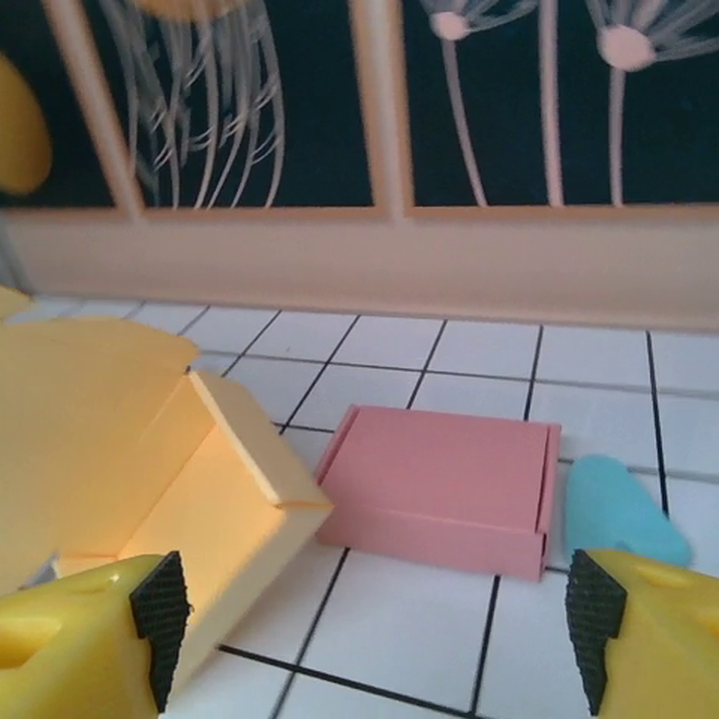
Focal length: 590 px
In which direction and by how much should the end effector translate sideways to align with the finished pink box @ x=433, y=487, in cm?
About 4.3 cm to the right, I think.
